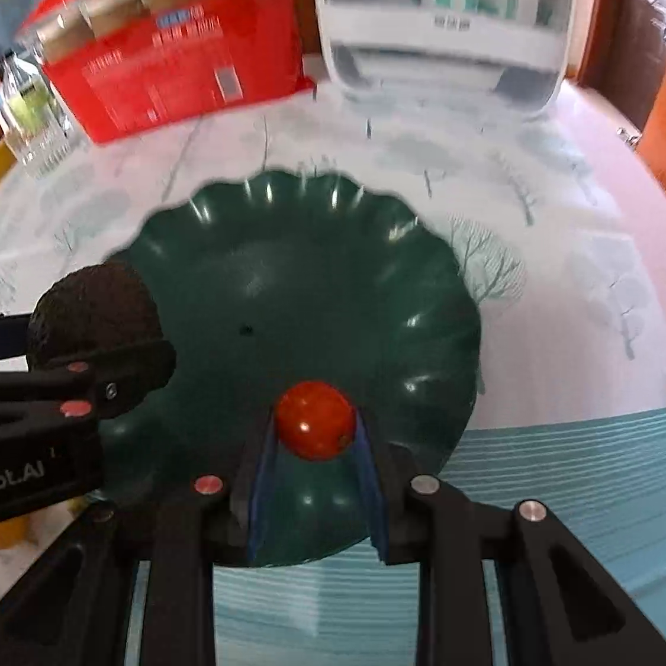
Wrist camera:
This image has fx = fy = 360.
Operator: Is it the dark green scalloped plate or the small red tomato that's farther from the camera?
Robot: The dark green scalloped plate.
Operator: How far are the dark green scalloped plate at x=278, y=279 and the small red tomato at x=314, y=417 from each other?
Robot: 0.122 m.
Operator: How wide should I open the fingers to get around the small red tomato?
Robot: 0.027 m.
